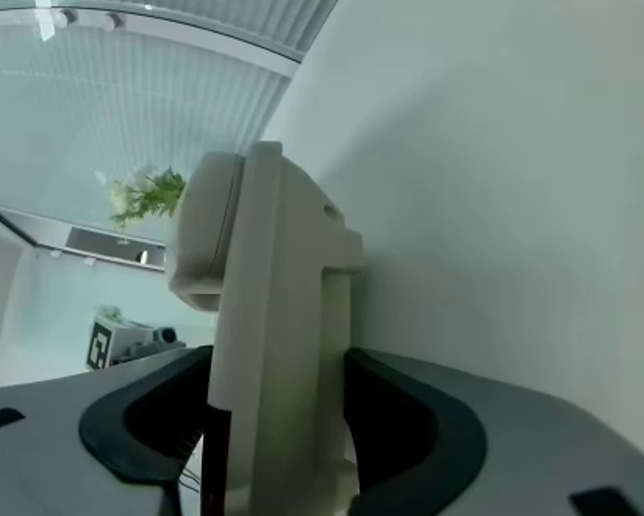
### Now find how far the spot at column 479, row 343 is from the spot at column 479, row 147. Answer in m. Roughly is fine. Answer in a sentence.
The spot at column 479, row 343 lies at a distance from the spot at column 479, row 147 of about 0.08 m.

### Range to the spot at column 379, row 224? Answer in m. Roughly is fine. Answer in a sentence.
The range from the camera to the spot at column 379, row 224 is 0.14 m.

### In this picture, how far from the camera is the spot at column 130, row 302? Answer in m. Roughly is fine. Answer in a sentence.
The camera sees the spot at column 130, row 302 at a depth of 1.52 m.

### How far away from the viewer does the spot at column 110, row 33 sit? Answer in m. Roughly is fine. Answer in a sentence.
The spot at column 110, row 33 lies at roughly 0.19 m from the camera.

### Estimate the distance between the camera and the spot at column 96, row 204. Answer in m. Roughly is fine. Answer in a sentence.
Looking through the camera, the spot at column 96, row 204 is about 0.66 m away.

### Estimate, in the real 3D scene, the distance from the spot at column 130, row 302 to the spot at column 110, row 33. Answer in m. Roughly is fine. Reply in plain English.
Straight-line distance, the spot at column 130, row 302 to the spot at column 110, row 33: 1.93 m.

